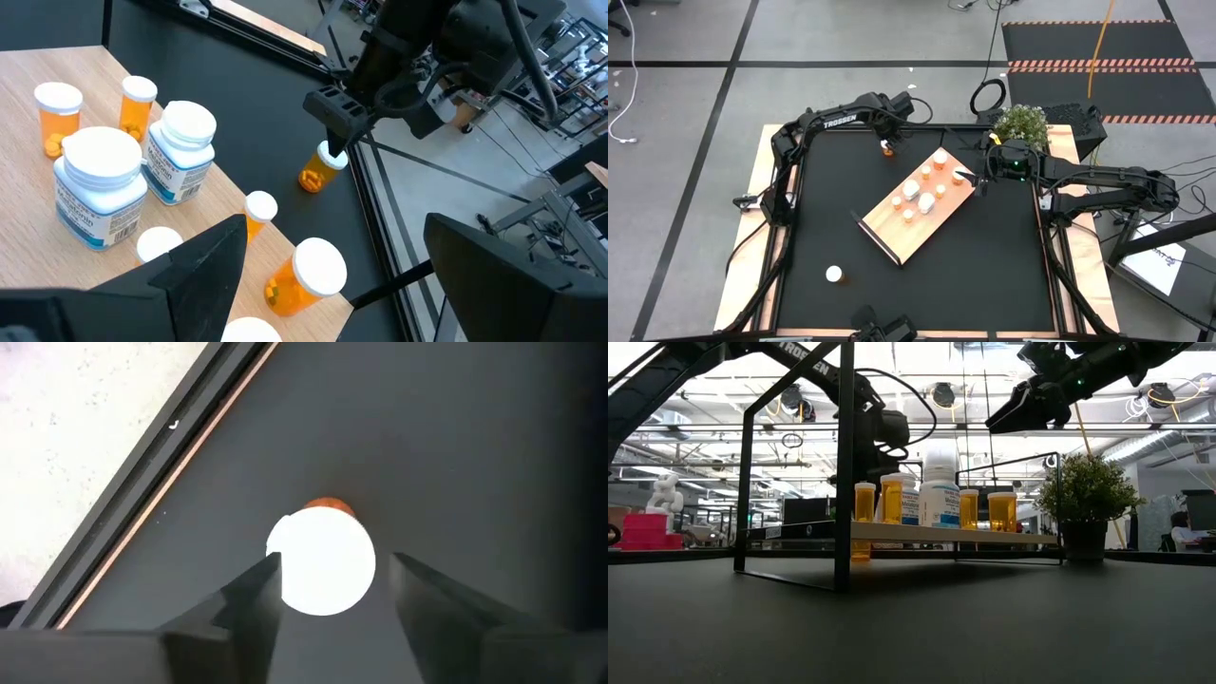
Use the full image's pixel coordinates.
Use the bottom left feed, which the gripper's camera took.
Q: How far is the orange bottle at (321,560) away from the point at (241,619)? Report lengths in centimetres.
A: About 5.4 centimetres, straight-line.
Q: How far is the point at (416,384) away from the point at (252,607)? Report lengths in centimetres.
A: About 15.0 centimetres, straight-line.
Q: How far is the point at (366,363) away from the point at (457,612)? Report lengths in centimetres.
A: About 14.3 centimetres, straight-line.
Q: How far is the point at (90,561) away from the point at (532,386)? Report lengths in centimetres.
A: About 26.7 centimetres, straight-line.
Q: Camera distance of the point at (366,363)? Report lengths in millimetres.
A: About 165 millimetres.
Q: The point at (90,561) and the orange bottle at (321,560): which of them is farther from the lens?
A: My answer is the point at (90,561).
